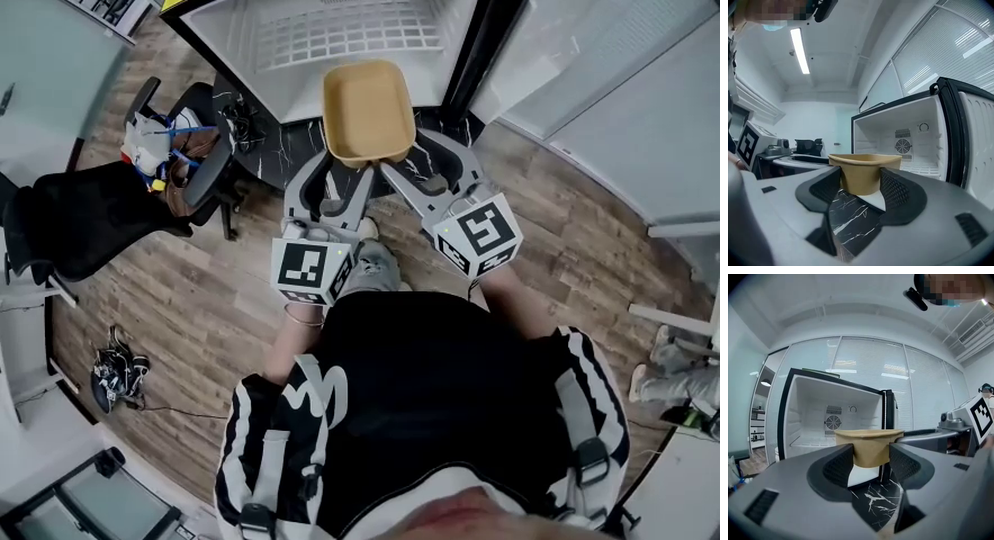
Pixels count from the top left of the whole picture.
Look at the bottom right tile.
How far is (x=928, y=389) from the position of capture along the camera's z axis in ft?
3.055

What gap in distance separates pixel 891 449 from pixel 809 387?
1.135 ft

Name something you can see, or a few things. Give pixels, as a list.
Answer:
- slab [873, 502]

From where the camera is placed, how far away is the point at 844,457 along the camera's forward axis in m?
0.074

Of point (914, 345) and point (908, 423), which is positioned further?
point (914, 345)

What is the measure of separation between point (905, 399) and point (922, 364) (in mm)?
799

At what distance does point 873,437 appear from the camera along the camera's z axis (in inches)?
3.54

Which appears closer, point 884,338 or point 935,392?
point 935,392

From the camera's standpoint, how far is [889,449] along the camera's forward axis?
91 mm

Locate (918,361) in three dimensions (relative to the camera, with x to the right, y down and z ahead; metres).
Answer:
(0.957, -0.783, 1.009)

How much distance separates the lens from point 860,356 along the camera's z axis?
1.005m

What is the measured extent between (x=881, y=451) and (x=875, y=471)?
37.2 cm

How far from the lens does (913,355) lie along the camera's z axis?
1.023m

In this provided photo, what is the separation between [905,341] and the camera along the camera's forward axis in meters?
1.057

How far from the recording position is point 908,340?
1066mm

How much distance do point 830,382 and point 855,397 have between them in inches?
6.29

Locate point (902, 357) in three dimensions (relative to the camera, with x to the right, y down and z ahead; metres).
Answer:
(0.636, -0.793, 1.010)

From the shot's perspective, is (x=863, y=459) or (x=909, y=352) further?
(x=909, y=352)
